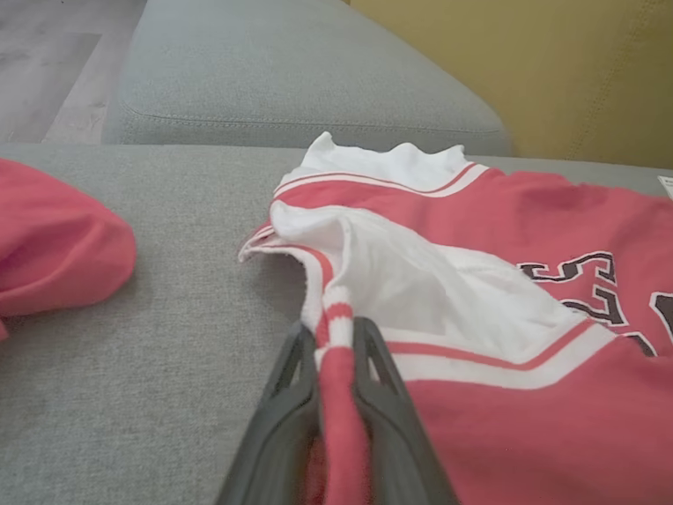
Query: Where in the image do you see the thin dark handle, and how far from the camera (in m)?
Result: The camera can't see the thin dark handle from here.
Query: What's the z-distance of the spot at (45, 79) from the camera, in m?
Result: I'd estimate 1.437 m.
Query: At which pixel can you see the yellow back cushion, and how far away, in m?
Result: (562, 46), 0.612 m
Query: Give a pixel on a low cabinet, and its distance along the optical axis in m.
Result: I don't see a low cabinet.
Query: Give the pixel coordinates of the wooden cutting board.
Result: This photo doesn't show any wooden cutting board.
